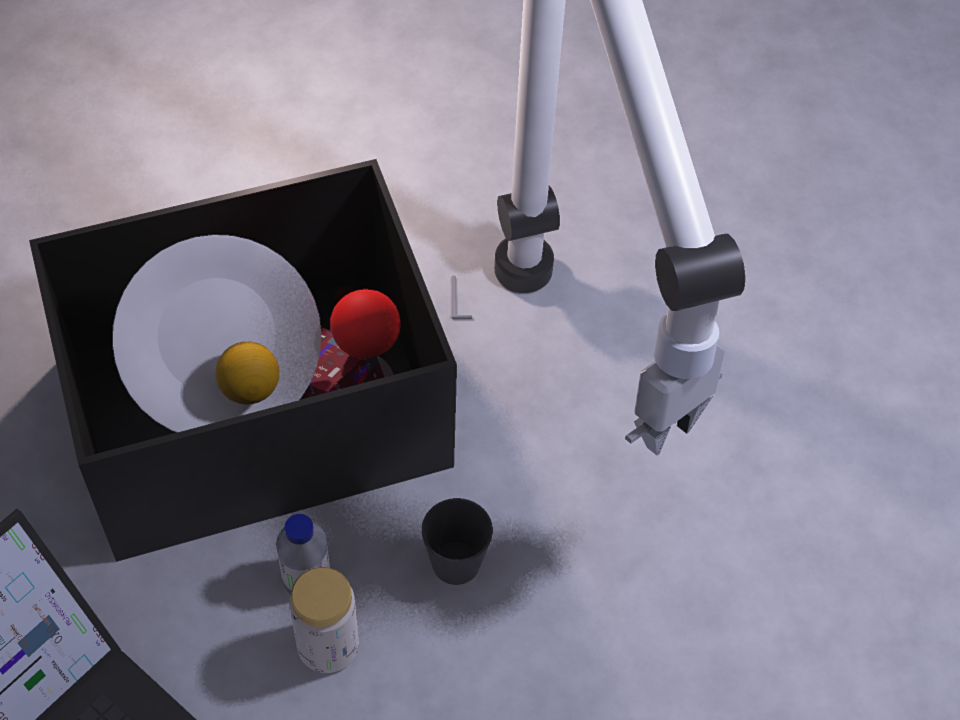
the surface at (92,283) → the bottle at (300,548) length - 0.42 meters
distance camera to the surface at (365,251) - 1.87 meters
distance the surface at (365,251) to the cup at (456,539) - 0.39 meters
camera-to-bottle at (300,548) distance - 1.60 meters
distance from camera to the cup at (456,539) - 1.72 meters
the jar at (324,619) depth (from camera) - 1.52 meters
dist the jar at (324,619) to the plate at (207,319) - 0.37 meters
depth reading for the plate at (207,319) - 1.67 meters
